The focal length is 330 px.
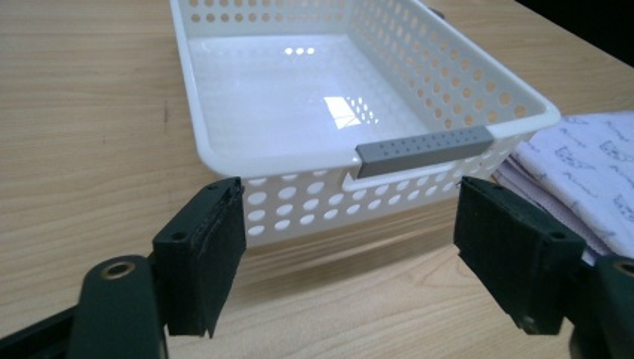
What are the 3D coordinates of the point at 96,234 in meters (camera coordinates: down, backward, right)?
(0.032, -0.188, -0.129)

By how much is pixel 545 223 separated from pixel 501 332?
0.150m

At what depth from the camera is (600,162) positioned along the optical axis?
26.5 centimetres

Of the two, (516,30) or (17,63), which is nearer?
(17,63)

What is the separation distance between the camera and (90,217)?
0.637 feet

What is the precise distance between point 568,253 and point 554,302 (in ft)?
0.039

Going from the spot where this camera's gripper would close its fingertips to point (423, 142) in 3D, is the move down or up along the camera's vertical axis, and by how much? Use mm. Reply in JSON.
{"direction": "up", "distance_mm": 25}

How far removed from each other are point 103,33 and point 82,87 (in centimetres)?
9.7

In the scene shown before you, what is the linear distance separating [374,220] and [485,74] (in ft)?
0.442

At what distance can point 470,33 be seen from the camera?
1.579 ft

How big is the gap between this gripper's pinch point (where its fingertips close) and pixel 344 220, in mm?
95

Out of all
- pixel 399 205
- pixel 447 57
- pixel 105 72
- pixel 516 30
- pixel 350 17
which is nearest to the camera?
pixel 399 205

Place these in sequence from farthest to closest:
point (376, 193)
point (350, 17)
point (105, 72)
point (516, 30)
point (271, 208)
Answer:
point (516, 30), point (350, 17), point (105, 72), point (376, 193), point (271, 208)

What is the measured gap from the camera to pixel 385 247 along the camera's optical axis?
0.212 metres

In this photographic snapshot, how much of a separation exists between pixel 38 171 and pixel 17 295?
0.087 metres

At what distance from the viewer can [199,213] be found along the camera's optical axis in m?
0.076

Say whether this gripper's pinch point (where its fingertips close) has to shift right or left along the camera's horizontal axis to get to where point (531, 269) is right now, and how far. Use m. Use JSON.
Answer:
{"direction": "right", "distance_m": 0.036}

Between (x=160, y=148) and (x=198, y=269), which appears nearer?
(x=198, y=269)

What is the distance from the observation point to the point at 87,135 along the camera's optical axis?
0.237 meters

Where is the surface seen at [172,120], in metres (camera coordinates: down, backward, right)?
(-0.048, -0.261, -0.117)

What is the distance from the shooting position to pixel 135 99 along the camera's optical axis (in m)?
0.271

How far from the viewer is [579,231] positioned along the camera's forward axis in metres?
0.218

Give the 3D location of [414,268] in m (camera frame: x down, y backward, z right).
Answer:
(0.056, -0.205, 0.062)

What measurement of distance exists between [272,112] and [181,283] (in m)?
0.231

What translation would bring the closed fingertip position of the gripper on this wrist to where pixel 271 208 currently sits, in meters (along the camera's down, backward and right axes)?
(0.007, -0.051, -0.033)

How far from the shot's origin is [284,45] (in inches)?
14.38
